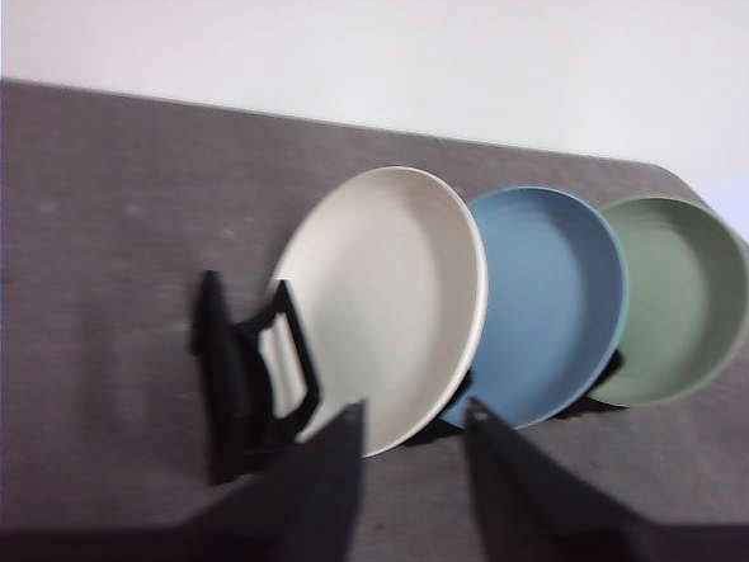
What's the camera depth reading for the yellow plate at pixel (387,307)? (Unit: millimeters) Roughly is fine. Use a full sentence.
The estimated depth of the yellow plate at pixel (387,307) from the camera is 411 millimeters.
The yellow plate at pixel (387,307) is to the right of the end effector, true?
No.
